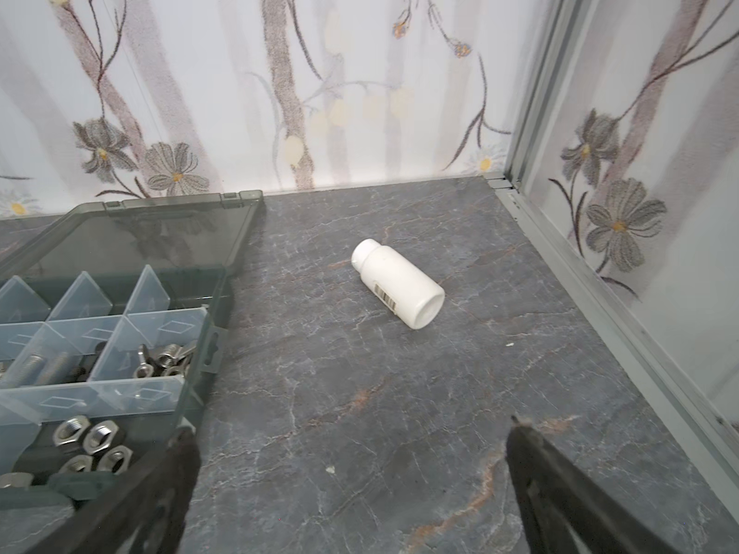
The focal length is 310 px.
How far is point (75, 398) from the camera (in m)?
0.259
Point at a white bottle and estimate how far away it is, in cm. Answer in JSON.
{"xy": [403, 287], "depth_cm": 32.0}
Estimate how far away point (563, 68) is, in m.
0.424
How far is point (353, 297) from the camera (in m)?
0.373
